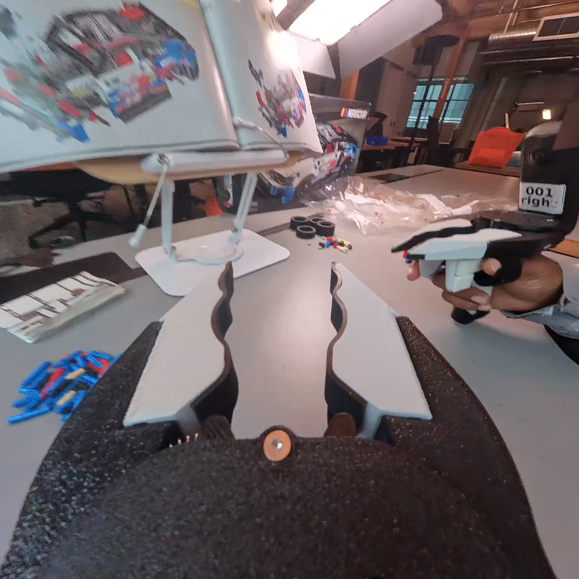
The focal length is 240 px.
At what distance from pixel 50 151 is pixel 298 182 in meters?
0.531

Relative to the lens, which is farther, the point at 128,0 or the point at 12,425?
the point at 128,0

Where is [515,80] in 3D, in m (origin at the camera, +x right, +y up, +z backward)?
(4.608, 4.257, -4.959)

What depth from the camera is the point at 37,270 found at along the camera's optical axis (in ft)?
1.166

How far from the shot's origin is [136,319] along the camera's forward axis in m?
0.284

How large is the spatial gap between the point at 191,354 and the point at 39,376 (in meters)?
0.240

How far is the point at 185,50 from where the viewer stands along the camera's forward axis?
10.00 inches

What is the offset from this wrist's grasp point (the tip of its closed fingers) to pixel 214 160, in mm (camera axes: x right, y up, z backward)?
(-88, 137, -132)

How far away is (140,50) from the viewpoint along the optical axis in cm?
23.1

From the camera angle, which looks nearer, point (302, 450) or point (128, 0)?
point (302, 450)

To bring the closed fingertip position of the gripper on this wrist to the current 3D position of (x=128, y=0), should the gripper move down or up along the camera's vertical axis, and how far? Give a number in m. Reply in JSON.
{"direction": "up", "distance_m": 0.253}

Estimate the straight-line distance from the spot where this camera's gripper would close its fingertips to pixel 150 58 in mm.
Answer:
264

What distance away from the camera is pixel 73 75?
204 mm

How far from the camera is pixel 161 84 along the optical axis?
243 millimetres

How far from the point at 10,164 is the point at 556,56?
26.545ft

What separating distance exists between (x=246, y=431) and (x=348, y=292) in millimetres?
150

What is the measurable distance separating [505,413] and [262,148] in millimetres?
402

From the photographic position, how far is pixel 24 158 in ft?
0.639

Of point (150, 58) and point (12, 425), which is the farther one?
point (150, 58)

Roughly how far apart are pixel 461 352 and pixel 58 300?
47.4 centimetres

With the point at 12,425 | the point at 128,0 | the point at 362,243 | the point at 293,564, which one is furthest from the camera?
the point at 362,243

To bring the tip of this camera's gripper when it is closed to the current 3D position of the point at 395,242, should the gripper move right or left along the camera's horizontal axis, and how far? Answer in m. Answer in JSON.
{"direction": "right", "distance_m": 0.233}

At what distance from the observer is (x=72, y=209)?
1831 millimetres

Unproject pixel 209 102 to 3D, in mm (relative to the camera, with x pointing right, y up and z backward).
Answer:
(-89, 208, -270)

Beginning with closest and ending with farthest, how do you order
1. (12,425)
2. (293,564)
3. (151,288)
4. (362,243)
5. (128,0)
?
1. (293,564)
2. (12,425)
3. (128,0)
4. (151,288)
5. (362,243)

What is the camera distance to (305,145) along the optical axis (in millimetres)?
405

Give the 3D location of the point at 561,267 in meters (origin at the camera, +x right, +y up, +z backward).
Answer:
(0.277, 0.022, -0.248)
